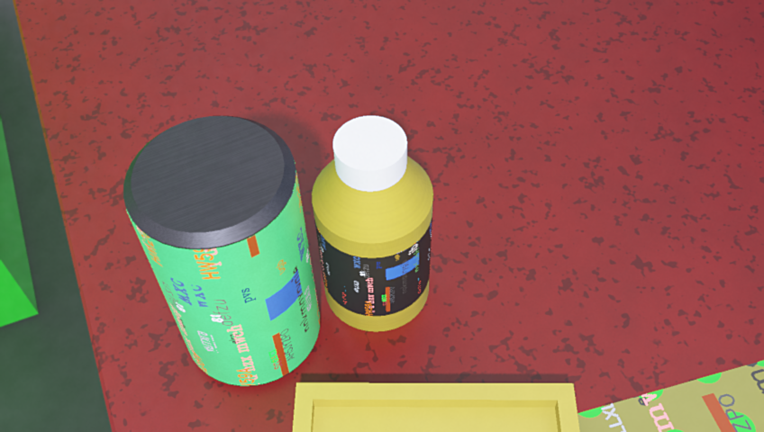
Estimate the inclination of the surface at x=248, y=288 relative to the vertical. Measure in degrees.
0°
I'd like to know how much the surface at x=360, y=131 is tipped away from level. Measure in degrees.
0°
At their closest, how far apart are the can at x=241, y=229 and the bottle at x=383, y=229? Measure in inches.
0.2 in
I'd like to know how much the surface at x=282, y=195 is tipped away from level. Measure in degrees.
45°
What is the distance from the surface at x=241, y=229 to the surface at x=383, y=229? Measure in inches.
2.8 in
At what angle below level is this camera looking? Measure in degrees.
53°
